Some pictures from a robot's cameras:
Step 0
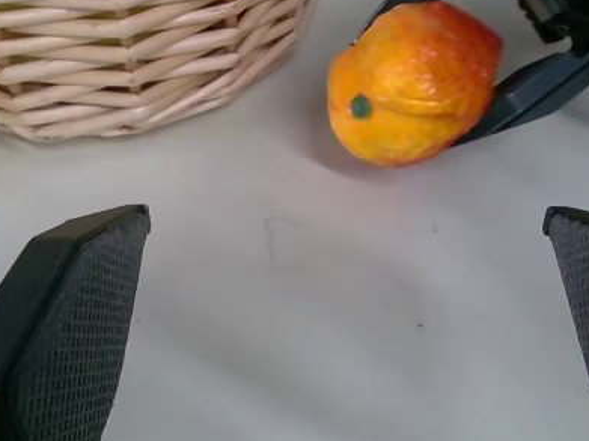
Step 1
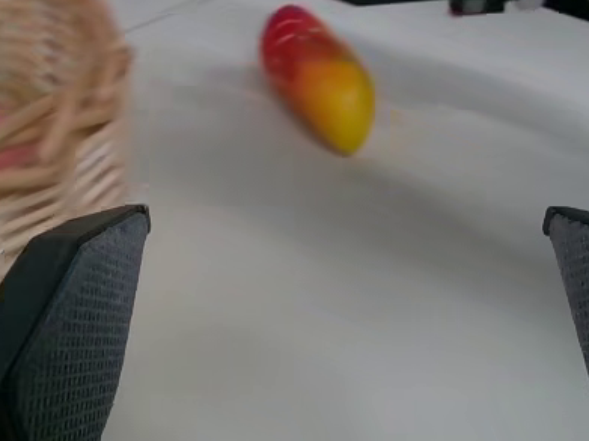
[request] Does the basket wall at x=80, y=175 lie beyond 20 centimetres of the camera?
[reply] No
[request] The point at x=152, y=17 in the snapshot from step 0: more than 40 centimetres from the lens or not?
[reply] No
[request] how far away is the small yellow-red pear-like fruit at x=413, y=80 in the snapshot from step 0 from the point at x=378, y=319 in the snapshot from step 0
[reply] Approx. 6.9 centimetres
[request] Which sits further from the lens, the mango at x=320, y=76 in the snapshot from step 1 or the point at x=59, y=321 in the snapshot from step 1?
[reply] The mango at x=320, y=76 in the snapshot from step 1
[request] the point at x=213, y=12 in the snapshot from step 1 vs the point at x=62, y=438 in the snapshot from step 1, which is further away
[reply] The point at x=213, y=12 in the snapshot from step 1
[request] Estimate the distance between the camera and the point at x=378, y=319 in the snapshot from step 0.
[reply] Approx. 17.5 centimetres
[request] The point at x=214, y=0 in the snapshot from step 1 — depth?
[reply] Approx. 46.3 centimetres
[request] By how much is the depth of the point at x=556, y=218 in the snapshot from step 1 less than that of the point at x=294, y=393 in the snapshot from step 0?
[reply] 5.9 centimetres
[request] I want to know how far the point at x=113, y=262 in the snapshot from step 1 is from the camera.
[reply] Approx. 8.6 centimetres
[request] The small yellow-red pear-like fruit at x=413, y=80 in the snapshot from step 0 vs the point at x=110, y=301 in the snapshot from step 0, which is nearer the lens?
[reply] The point at x=110, y=301 in the snapshot from step 0
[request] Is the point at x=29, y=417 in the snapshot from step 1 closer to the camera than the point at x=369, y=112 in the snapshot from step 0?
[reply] Yes
